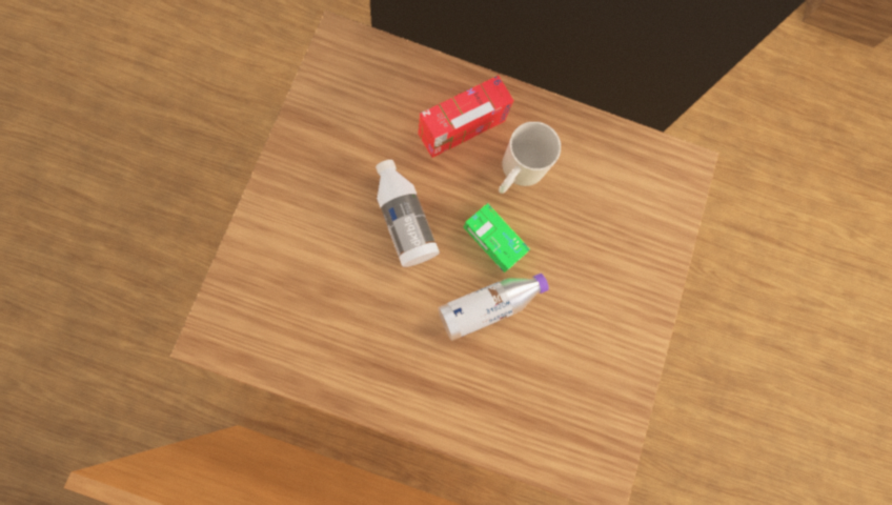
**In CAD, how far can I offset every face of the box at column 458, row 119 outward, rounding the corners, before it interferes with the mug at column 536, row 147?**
About 4.3 centimeters

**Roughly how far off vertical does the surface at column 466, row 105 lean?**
About 90 deg

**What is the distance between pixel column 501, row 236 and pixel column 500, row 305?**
About 11.5 centimeters

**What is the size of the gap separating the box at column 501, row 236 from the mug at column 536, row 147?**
About 2.6 centimeters

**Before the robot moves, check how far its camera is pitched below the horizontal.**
About 77 deg

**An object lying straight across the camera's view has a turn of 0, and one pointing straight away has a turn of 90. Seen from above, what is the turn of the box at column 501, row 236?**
About 48 deg

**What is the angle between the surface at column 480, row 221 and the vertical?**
About 90 deg

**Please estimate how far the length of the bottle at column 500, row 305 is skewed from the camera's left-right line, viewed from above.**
About 23 deg

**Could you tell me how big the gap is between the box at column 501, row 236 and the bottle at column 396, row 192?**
About 5.7 centimeters

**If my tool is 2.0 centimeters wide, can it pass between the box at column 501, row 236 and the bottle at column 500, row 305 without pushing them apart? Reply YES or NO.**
NO

